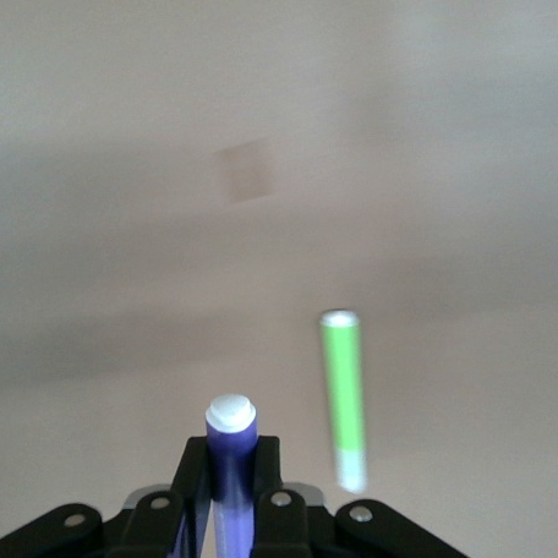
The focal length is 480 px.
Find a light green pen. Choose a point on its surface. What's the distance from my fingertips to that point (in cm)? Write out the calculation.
Where the fingertips would meet: pixel (233, 463), depth ≈ 16.4 cm
Light green pen: pixel (342, 395), depth ≈ 30.0 cm
Ahead = object depth − fingertip depth = 30.0 − 16.4 = 13.6 cm
Right of the fingertips ≈ 6.0 cm
Down from the fingertips ≈ 0.8 cm
Distance = √(ahead² + right² + down²) = √(13.6² + 6.0² + 0.8²) = 14.9 cm
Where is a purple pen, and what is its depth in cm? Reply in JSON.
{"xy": [233, 441], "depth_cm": 14.2}
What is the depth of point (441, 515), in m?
0.35
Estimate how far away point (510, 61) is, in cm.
24.4
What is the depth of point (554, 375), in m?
0.31
